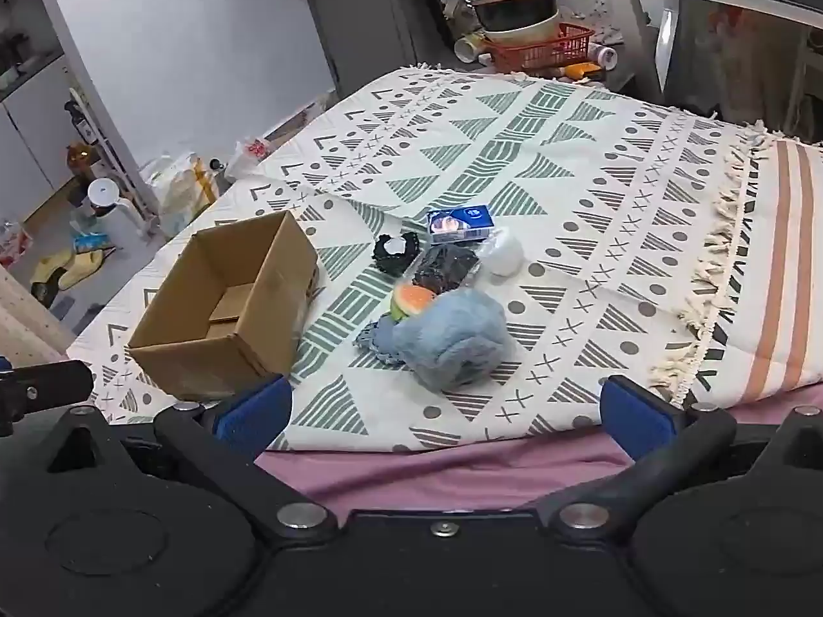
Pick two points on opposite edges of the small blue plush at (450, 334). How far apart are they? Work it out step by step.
True size ≈ 7.8 cm
Endpoints: (430, 303), (479, 377)
Size in pixels = sqrt((479 - 430)^2 + (377 - 303)^2) = 89 px
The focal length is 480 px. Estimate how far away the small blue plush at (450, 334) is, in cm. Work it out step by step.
Distance from the camera = focal length * true size / size in pixels = 480 * 7.8 / 89 = 42.1 cm
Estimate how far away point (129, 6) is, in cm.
113.5
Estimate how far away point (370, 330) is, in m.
0.475
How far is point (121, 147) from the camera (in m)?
1.363
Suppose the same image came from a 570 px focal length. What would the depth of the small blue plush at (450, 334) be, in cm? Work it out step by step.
Distance from the camera = focal length * true size / size in pixels = 570 * 7.8 / 89 = 50.0 cm
